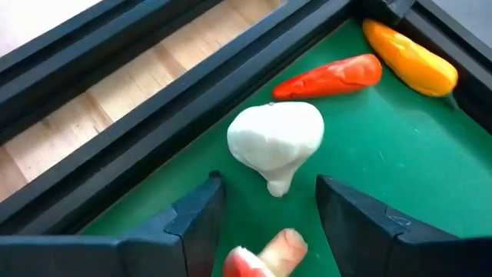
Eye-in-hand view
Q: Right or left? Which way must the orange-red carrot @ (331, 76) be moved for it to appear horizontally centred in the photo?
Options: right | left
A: left
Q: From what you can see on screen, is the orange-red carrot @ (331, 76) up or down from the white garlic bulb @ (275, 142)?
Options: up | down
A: up
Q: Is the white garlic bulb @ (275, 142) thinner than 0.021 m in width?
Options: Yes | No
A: No
